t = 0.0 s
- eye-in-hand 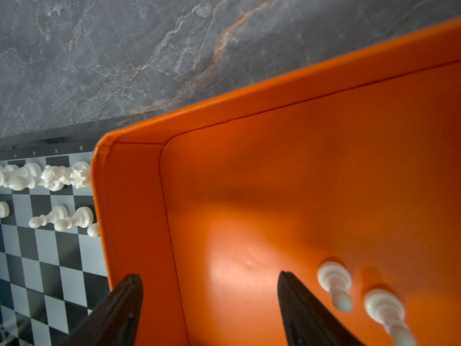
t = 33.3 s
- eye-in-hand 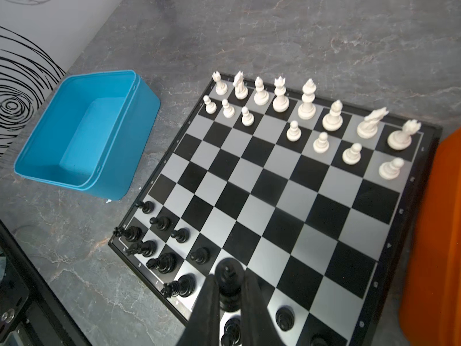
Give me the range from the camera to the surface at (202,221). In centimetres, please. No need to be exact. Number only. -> 23
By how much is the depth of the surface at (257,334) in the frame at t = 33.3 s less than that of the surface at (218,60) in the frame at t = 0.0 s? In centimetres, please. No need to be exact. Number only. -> 6
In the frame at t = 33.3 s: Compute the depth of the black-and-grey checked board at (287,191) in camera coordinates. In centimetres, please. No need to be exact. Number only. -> 21
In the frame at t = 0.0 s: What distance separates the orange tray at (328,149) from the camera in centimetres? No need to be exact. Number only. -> 11
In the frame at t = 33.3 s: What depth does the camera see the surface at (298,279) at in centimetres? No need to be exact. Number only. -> 18
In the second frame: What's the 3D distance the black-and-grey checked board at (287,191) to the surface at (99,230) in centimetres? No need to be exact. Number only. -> 27
